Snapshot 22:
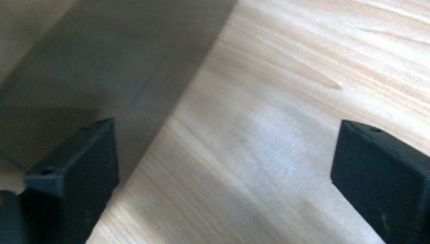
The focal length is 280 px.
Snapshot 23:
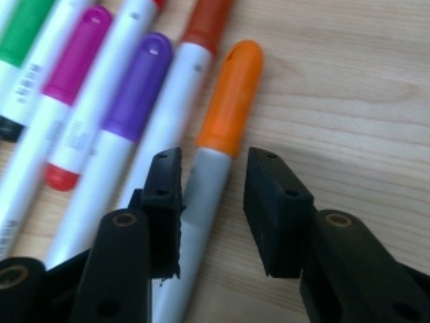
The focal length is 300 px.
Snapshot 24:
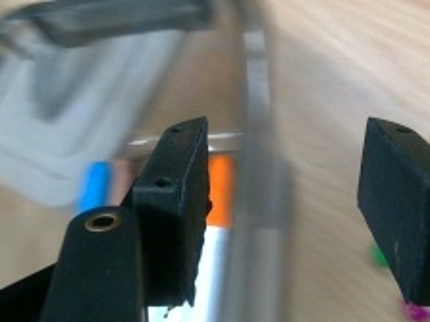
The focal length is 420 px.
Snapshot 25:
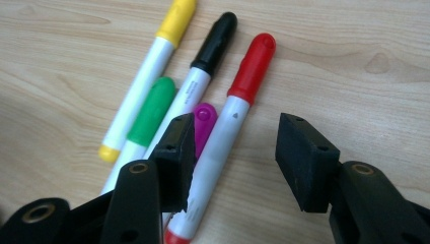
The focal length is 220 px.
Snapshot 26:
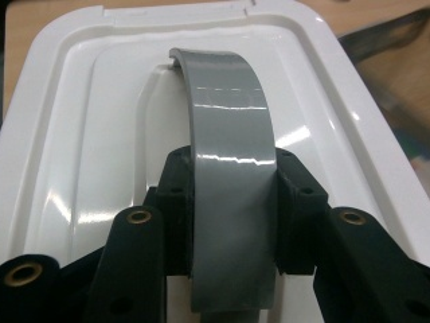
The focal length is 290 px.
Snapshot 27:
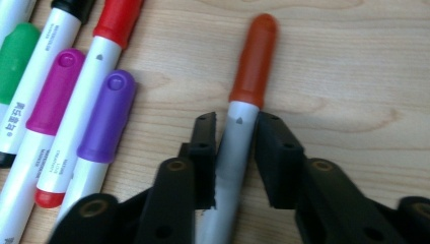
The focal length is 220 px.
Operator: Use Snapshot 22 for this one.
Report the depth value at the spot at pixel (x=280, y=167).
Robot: roughly 140 millimeters
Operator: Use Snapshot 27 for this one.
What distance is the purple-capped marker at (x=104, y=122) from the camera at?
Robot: roughly 107 millimeters
